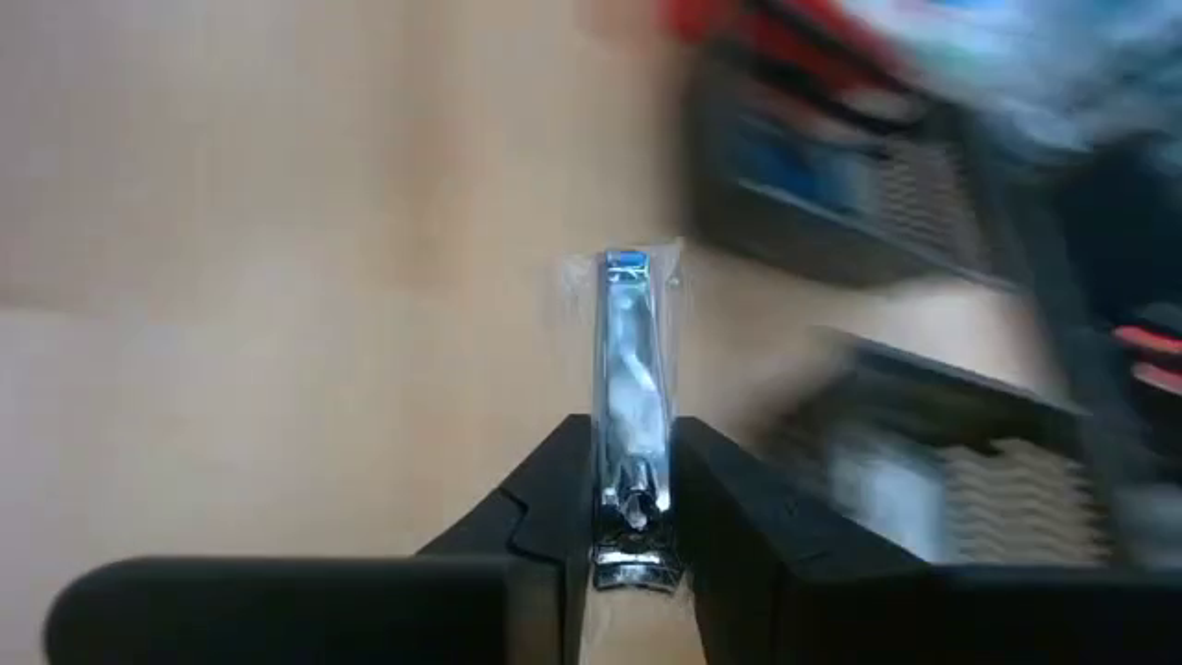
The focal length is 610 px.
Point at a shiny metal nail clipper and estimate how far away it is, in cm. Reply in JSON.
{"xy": [634, 555], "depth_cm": 9.0}
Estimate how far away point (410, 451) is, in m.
0.166
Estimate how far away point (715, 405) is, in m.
0.226
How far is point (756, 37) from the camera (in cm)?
25.7
